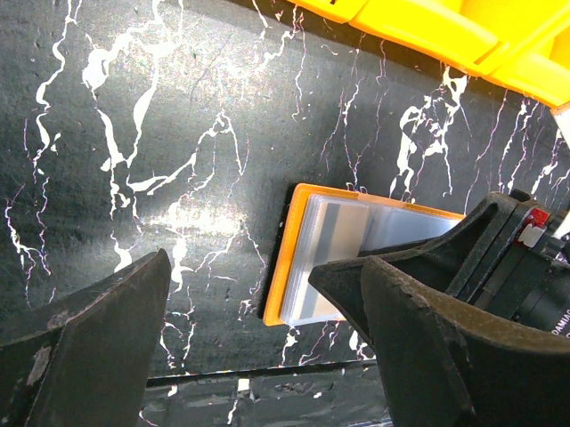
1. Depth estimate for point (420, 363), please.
Its depth is about 9.4 cm.
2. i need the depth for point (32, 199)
19.3 cm from the camera.
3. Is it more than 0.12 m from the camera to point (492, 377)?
No
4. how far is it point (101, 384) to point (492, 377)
Just about 8.4 cm.
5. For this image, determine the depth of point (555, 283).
About 18.9 cm from the camera.
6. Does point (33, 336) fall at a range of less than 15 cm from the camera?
Yes
